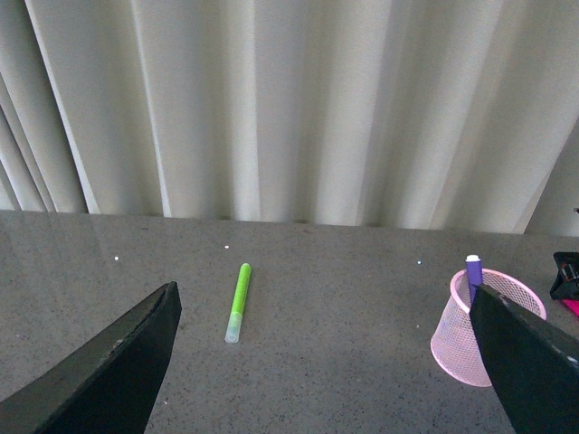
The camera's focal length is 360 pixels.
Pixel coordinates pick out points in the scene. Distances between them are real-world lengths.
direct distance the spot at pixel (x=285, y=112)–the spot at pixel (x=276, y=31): 11 cm
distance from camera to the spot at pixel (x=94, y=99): 55 cm
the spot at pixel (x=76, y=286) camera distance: 50 cm
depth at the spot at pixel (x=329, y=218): 66 cm
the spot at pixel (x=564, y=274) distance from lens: 49 cm
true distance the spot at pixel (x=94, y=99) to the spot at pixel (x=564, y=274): 73 cm
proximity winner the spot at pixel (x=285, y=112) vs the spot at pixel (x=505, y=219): The spot at pixel (x=285, y=112)
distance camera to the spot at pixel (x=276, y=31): 48 cm
